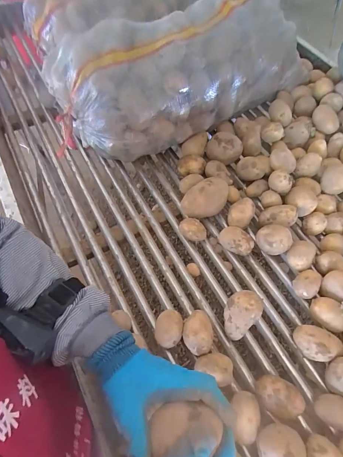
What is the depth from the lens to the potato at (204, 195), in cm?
61.3
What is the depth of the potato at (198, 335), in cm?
49.3
